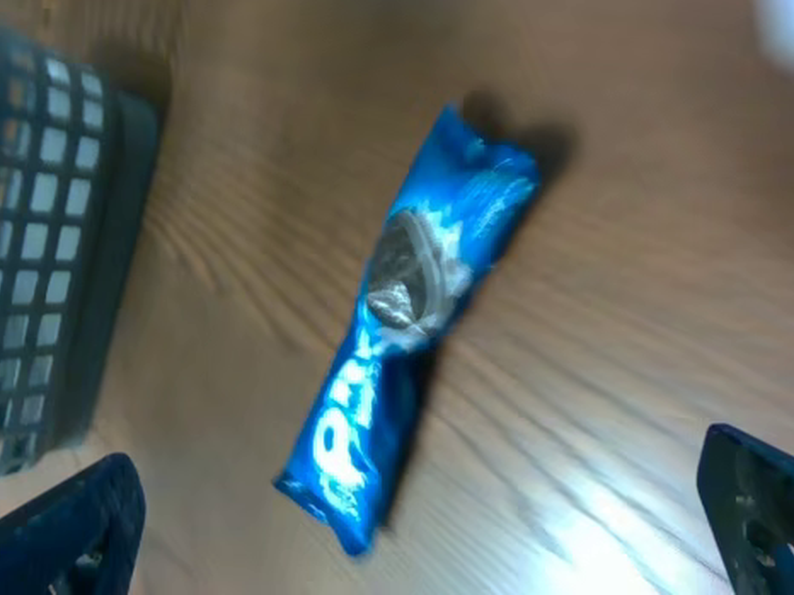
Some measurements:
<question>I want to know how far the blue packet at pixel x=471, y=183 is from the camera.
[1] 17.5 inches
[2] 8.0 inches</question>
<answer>[2] 8.0 inches</answer>
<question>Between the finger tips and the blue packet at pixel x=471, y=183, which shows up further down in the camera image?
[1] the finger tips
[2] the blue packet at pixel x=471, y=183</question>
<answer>[1] the finger tips</answer>
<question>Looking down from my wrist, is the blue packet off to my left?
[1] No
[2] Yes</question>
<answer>[1] No</answer>
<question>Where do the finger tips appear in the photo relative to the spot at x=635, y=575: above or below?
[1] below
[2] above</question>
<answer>[2] above</answer>
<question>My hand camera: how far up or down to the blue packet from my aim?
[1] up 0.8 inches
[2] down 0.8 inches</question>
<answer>[1] up 0.8 inches</answer>
